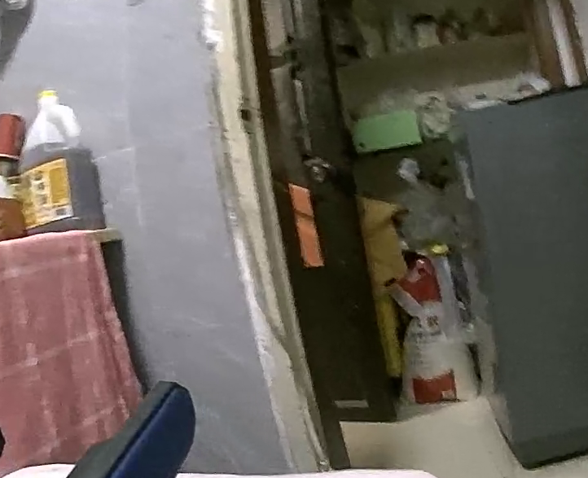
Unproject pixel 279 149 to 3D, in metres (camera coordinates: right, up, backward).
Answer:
(-0.026, 0.147, -0.820)

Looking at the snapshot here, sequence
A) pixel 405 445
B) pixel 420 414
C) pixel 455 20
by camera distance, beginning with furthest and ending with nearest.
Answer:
pixel 455 20, pixel 420 414, pixel 405 445

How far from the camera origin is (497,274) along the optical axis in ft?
3.175

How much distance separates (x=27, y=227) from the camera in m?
0.756

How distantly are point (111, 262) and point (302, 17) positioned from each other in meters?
1.066

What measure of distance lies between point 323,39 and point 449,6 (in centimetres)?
67.2

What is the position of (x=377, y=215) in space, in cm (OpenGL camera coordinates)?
(26.7, 7.7, -159.4)

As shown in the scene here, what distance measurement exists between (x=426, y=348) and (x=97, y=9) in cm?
133.0

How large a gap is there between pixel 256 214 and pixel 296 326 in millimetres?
186

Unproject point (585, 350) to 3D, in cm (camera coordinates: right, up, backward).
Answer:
(62.4, -24.7, -93.2)

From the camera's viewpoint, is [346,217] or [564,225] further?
[346,217]

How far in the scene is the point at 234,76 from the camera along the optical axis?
728mm

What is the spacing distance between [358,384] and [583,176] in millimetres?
950

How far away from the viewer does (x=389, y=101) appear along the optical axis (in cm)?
188.2

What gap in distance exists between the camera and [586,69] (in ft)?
4.827

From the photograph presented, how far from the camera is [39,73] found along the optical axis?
0.829m

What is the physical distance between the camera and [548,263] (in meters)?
0.937

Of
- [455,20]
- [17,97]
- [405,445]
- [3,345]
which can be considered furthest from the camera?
[455,20]

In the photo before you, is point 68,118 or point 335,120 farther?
point 335,120

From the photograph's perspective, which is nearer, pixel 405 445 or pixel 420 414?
pixel 405 445

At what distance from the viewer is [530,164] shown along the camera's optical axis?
93.0 cm

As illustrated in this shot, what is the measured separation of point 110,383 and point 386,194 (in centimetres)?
122.6

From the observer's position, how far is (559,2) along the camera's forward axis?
4.971ft
